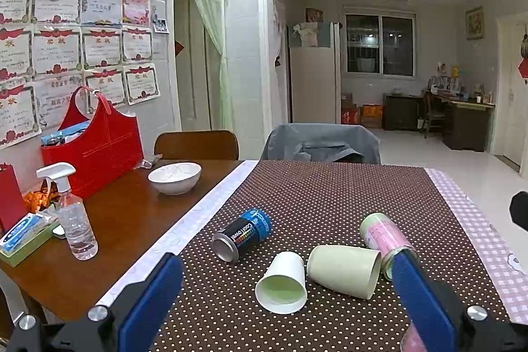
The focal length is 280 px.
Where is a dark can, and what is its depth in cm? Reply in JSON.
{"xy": [246, 231], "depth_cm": 50.7}
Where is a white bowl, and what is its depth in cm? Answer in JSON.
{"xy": [173, 184], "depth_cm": 75.8}
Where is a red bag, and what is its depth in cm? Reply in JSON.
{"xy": [106, 151], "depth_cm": 87.3}
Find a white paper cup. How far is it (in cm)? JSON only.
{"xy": [282, 289], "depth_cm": 39.5}
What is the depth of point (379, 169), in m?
0.941
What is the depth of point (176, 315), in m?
0.376
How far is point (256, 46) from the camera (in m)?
2.418
